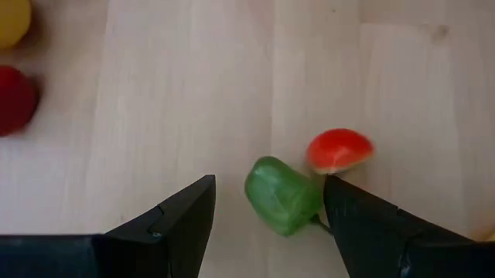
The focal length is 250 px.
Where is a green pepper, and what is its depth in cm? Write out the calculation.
Pixel: (282, 193)
Opposite edges: (251, 170), (309, 219)
Span in pixels = sqrt((309 - 251)**2 + (219 - 170)**2) = 76 px
Actual span ~ 3.2 cm
Distance = focal length * actual span / span in pixels = 250 * 3.2 / 76 = 10.5 cm
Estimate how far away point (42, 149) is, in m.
0.131
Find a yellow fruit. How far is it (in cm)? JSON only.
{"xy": [19, 26], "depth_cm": 12.0}
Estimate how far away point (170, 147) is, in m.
0.129
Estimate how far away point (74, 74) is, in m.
0.137
